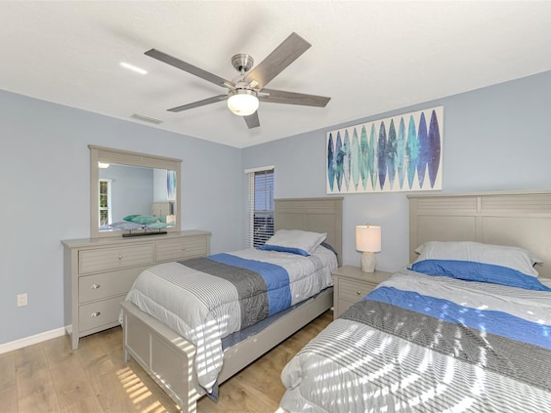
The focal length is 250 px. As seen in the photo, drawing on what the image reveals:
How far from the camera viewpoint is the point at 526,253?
2005 mm

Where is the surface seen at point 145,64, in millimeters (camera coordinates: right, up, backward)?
(-1038, 1124, -1902)

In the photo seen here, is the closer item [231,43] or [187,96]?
[231,43]

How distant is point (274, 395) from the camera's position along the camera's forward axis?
5.80 ft

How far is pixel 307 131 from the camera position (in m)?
3.62

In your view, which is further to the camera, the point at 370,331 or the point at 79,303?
the point at 79,303

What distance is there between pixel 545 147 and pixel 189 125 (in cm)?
367

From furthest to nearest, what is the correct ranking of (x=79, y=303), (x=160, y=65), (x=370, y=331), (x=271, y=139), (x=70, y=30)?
(x=271, y=139) > (x=79, y=303) > (x=160, y=65) > (x=70, y=30) > (x=370, y=331)

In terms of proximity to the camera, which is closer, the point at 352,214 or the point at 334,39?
the point at 334,39

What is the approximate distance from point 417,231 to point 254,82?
223cm

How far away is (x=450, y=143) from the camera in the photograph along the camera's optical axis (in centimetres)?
255

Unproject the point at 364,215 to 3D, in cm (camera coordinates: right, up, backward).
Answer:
(109, -11, -310)

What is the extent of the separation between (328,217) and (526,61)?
2.23 m

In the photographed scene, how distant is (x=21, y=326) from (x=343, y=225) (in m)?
3.64

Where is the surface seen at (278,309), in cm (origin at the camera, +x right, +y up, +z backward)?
(3, -92, -219)

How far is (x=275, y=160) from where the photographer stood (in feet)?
13.2

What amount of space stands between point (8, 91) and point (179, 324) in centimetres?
277

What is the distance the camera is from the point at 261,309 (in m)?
2.01

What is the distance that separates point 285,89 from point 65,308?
10.6ft

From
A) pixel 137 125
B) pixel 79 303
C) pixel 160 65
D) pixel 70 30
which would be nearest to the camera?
pixel 70 30

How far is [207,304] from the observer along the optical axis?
164 centimetres

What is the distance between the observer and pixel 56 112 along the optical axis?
8.25ft

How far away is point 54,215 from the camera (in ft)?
8.26
